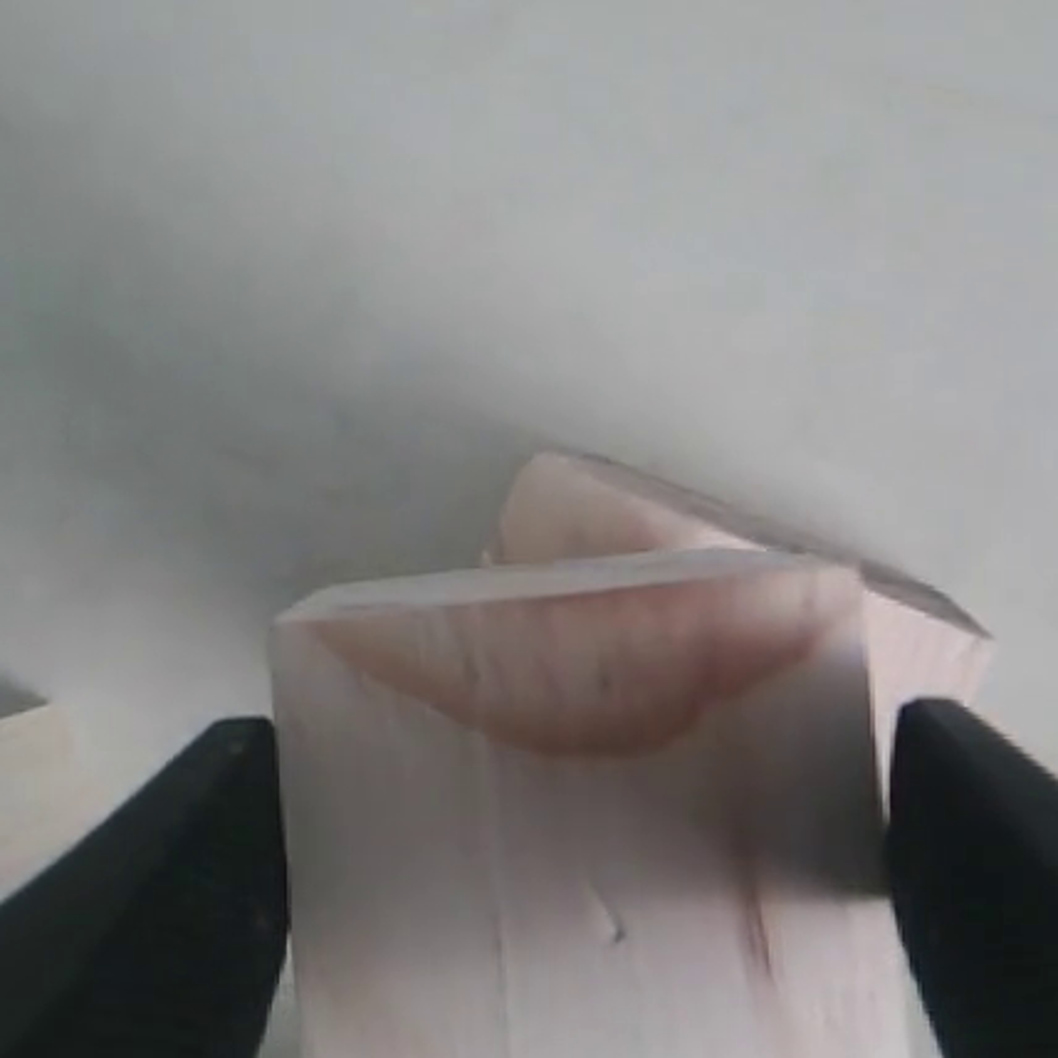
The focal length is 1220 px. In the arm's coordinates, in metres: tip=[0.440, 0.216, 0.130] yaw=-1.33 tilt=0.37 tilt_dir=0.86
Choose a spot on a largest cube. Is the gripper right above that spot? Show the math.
Largest cube: at (582, 844)
Spot straight below the gripper: (580, 804)
Offset right in the picture ≈ 0.001 m
Offset up in the picture ≈ 0.000 m
Picture right, in the arm's axes = (cos(yaw), sin(yaw)) = (cos(-1.33), sin(-1.33)) = (0.238, -0.971)
Picture up, in the arm's axes = (-sin(yaw), cos(yaw)) = (0.971, 0.238)
Move = offset right · picture right + offset up · picture up = 0.001 · (0.238, -0.971) + 0.000 · (0.971, 0.238) = (0.000, -0.001) m
Target = tip + move = (0.440, 0.216) + (0.000, -0.001) = (0.440, 0.215) m
Length of the move = √(0.000² + (-0.001)²) = 0.001 m
Lined up (within 0.02 m)? 0.001 < 0.02, so yes
